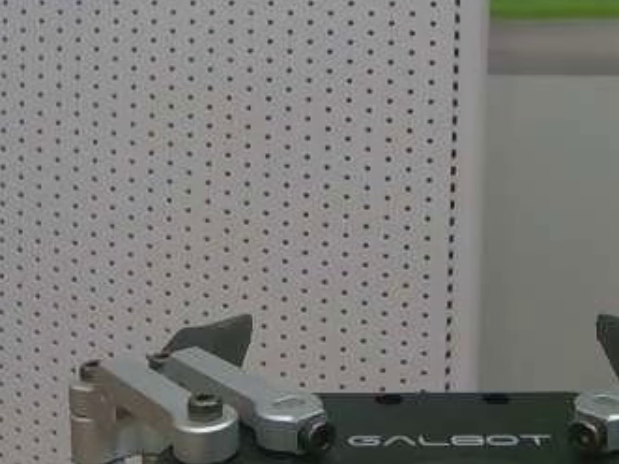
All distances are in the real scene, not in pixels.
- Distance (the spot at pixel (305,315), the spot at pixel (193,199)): 0.14 m
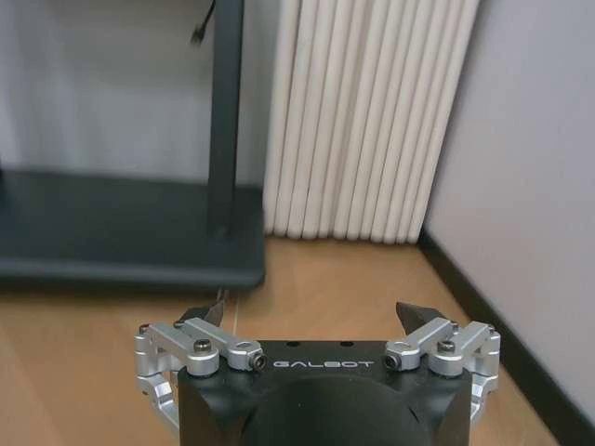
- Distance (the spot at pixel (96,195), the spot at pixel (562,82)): 0.87 m
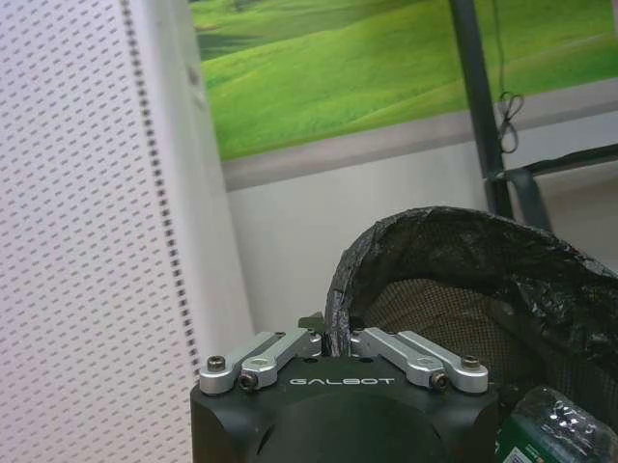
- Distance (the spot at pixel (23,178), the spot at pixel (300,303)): 0.68 m
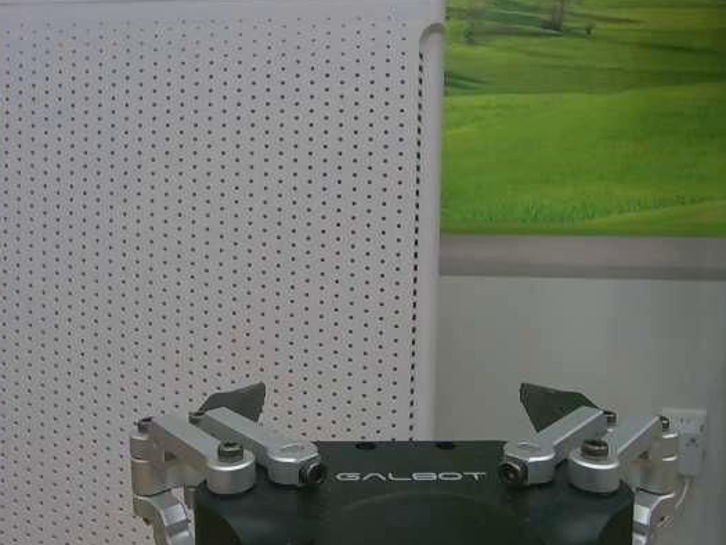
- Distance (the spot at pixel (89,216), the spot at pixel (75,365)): 0.18 m
